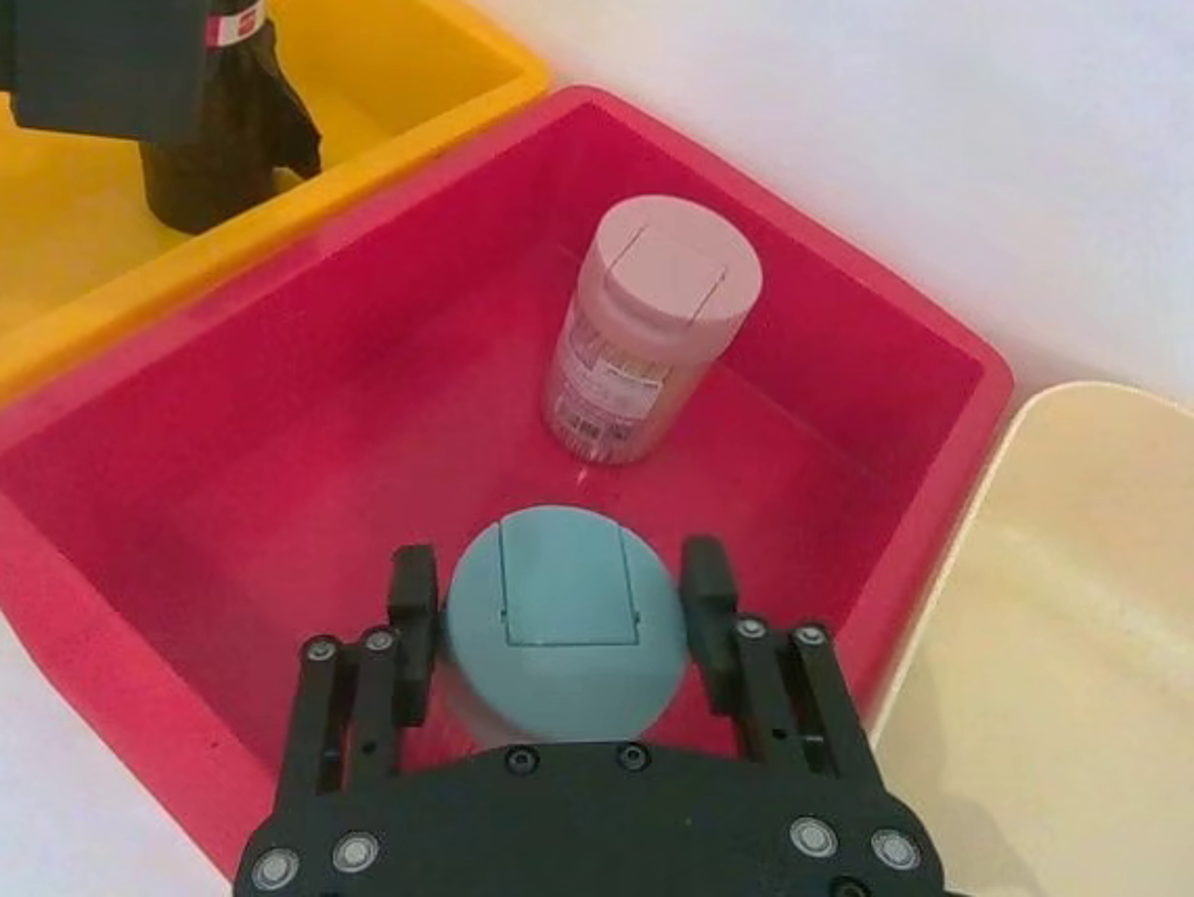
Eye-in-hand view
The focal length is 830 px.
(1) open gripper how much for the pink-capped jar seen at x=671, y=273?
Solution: 0.043 m
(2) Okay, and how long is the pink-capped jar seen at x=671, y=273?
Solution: 0.088 m
